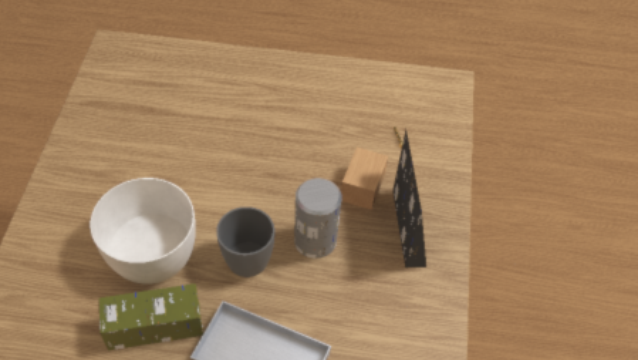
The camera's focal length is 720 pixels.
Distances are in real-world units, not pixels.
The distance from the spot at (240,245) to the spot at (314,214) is 15.9 centimetres.
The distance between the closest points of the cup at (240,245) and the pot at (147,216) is 3.4 centimetres.
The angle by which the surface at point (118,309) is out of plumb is 90 degrees.
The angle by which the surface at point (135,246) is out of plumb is 90 degrees.
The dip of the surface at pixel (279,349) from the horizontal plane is 0 degrees.
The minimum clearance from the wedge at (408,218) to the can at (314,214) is 10.1 centimetres.
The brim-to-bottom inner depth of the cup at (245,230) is 7.5 centimetres.
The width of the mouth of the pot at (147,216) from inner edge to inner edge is 14.7 centimetres.
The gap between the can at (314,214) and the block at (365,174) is 5.8 centimetres.
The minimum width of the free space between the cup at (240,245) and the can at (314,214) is 3.4 centimetres.
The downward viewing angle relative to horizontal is 52 degrees.
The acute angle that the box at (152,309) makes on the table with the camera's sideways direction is 12 degrees.
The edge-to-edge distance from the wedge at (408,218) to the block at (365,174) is 2.1 centimetres.
